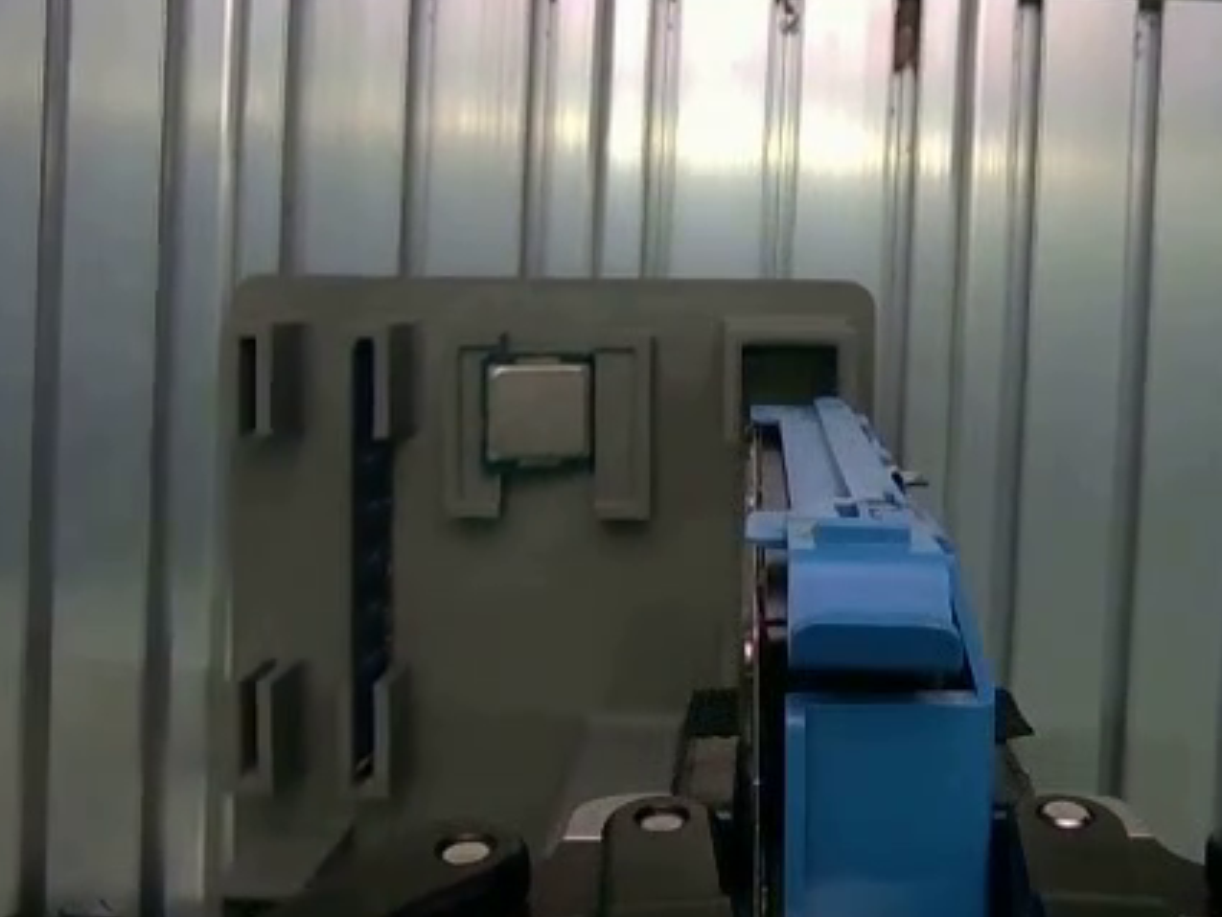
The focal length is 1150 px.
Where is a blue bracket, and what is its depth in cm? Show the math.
Pixel: (887, 763)
Opposite edges: (791, 689), (988, 671)
Apparent size = sqrt((988 - 791)**2 + (689 - 671)**2) = 198 px
Real size ~ 2.1 cm
Distance from the camera = focal length * real size / apparent size = 1150 * 2.1 / 198 = 12.2 cm
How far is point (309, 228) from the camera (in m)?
0.376
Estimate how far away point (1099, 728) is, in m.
0.381
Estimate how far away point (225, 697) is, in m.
0.347
